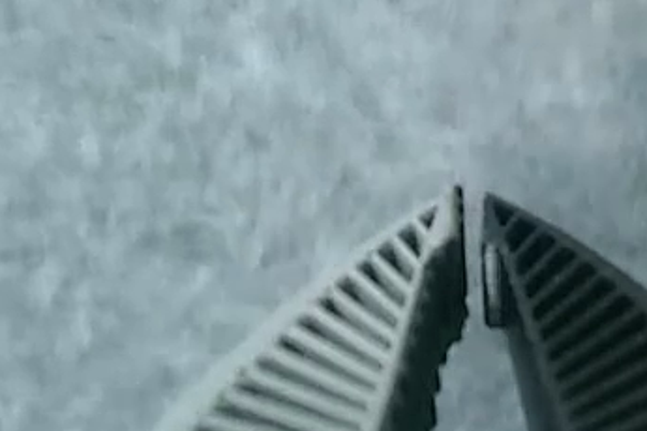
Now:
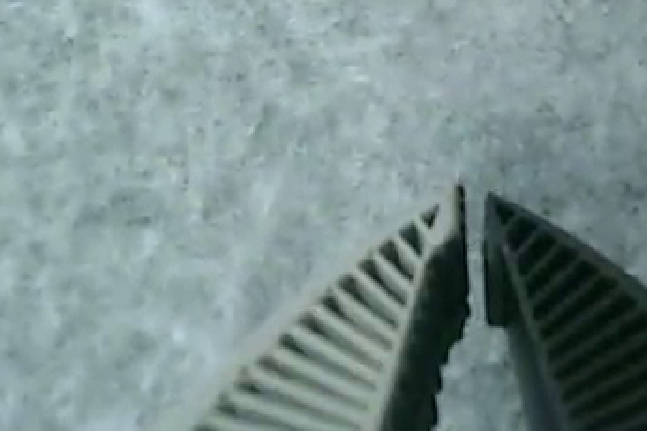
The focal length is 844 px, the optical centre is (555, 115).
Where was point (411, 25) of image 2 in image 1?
[500, 125]
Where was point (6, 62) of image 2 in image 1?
[102, 76]
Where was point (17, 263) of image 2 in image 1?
[62, 271]
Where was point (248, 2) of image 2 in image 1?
[352, 71]
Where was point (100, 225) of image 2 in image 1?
[156, 253]
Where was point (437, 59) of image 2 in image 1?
[519, 162]
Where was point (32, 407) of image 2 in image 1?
[38, 426]
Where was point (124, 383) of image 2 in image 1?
[141, 420]
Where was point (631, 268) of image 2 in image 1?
out of view
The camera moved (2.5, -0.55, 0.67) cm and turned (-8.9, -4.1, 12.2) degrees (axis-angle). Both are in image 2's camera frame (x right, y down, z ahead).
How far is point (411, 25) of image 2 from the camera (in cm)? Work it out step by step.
In image 1: (500, 125)
Lens distortion: small
With the camera's turn undone = (500, 125) rotated by (8.9, 4.1, -12.2) degrees = (549, -1)
Shift in x = 549 - 411 = 138 px
Pixels from centre = 549 - 555 = -6 px
Depth = (focal length · move right - pixels from centre · move ahead) / shift = (844 · 2.5 - (-6) · 0.67) / 138 = (2110 - (-4.02)) / 138 = 2114.02 / 138 = 15.3 cm
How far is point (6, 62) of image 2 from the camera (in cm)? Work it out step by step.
In image 1: (102, 76)
Lens distortion: small
With the camera's turn undone = (102, 76) rotated by (8.9, 4.1, -12.2) degrees = (161, 36)
Shift in x = 161 - 6 = 155 px
Pixels from centre = 161 - 555 = -394 px
Depth = (focal length · move right - pixels from centre · move ahead) / shift = (844 · 2.5 - (-394) · 0.67) / 155 = (2110 - (-263.98)) / 155 = 2373.98 / 155 = 15.3 cm
